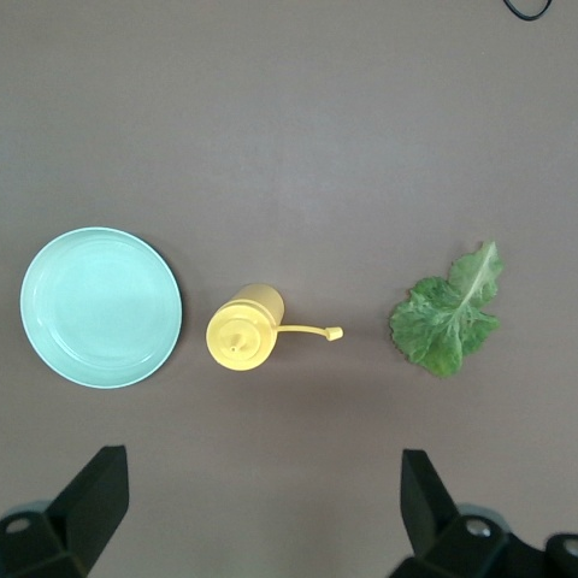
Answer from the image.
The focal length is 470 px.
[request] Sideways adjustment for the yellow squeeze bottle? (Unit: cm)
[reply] left: 3.8 cm
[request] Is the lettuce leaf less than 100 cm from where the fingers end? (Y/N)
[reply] Y
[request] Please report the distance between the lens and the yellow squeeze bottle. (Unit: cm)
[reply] 41.0 cm
